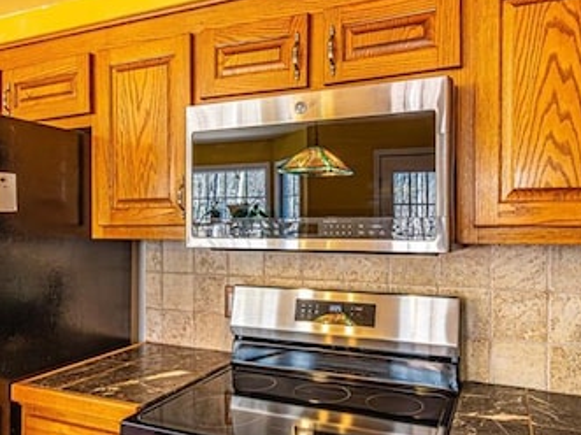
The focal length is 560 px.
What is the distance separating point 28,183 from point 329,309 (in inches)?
41.9

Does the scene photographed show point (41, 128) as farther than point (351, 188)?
Yes

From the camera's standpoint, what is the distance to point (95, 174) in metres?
1.98

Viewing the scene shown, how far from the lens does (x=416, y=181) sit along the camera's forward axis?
1.45 meters

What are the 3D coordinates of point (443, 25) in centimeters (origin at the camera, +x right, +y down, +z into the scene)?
(40, -50, 150)

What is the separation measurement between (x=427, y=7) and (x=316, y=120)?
411 millimetres

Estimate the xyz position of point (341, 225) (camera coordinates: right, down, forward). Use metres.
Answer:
(0.14, 0.02, 1.53)

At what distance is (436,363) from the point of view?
169 centimetres

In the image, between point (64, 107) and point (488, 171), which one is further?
point (64, 107)

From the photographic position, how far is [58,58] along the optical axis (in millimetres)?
2032

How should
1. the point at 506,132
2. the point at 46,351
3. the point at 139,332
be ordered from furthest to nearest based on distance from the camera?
the point at 139,332 → the point at 46,351 → the point at 506,132

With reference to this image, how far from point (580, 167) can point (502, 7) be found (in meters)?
0.45

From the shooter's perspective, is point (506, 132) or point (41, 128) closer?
point (506, 132)

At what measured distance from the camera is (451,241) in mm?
1476

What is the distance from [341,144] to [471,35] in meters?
0.43

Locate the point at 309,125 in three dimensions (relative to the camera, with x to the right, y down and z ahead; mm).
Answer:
(52, -257, 1580)

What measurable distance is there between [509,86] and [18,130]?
4.75 feet

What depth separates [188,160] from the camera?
1.74 meters

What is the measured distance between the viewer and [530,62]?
1.42 metres

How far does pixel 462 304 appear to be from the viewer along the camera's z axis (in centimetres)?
175

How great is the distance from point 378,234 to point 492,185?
12.3 inches

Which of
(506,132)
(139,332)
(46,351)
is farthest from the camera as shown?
(139,332)

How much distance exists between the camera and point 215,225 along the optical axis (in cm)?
170
